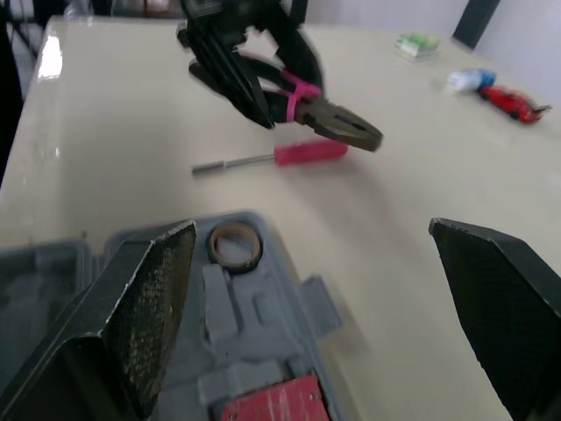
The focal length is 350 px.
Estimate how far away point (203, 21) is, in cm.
20.8
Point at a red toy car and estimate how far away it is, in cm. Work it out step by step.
Position in the image: (514, 104)
Edge pixels: (477, 90), (541, 116)
Size in pixels = √((541 - 477)² + (116 - 90)²) = 69 px
True size ≈ 10.0 cm
Distance from the camera = focal length · true size / size in pixels = 350 · 10.0 / 69 = 50.7 cm
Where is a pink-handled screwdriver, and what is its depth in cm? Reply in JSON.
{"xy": [291, 157], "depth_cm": 34.5}
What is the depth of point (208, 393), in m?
0.191
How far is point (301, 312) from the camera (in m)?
0.225
